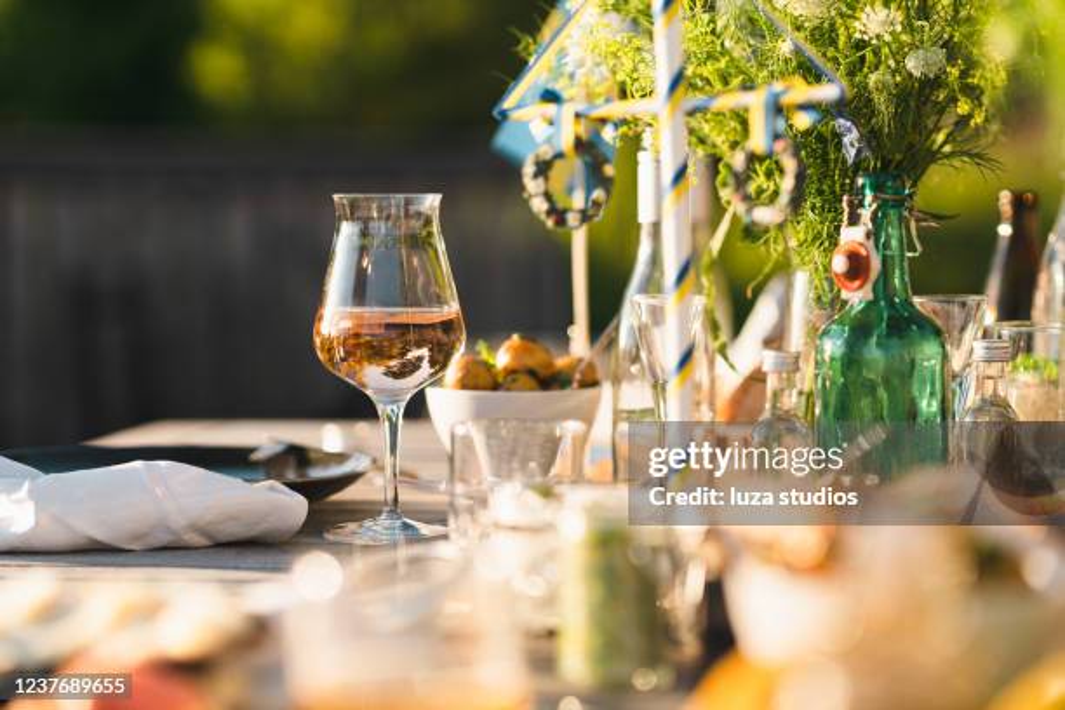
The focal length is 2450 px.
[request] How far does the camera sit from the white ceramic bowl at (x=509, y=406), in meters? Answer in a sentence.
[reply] It's about 1.86 m away.
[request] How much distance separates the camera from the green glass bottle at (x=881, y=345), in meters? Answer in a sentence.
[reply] I'd estimate 1.62 m.
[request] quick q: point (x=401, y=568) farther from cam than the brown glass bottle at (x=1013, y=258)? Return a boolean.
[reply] false
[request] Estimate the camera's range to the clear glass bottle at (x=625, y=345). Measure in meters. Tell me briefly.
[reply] 1.87 m from the camera.
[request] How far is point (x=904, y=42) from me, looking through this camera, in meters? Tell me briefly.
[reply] 1.72 m.
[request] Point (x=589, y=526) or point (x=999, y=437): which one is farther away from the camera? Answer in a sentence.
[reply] Point (x=999, y=437) is farther.
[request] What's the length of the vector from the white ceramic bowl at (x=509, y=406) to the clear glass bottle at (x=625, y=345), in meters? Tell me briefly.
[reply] 0.10 m or so.
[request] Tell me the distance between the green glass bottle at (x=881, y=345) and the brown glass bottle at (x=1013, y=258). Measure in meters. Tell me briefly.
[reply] Roughly 0.48 m in a straight line.
